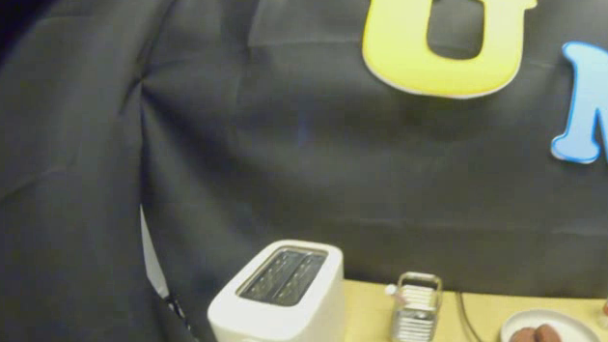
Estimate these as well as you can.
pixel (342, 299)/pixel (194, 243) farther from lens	Pixel (194, 243)
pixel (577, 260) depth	47 cm
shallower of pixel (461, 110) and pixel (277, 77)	Pixel (461, 110)
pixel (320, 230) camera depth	66 cm
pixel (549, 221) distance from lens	49 cm
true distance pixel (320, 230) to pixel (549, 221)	51 cm
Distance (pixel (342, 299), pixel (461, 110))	44 cm
